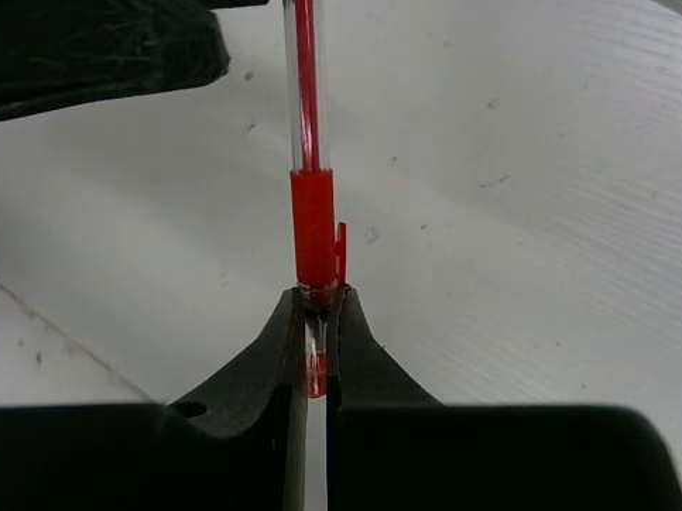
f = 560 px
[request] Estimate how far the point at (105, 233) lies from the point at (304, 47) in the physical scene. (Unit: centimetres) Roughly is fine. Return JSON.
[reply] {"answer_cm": 27}
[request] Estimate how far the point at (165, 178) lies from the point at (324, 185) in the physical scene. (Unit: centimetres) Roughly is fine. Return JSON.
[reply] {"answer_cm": 22}
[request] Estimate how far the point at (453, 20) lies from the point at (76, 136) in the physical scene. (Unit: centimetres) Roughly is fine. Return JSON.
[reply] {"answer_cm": 24}
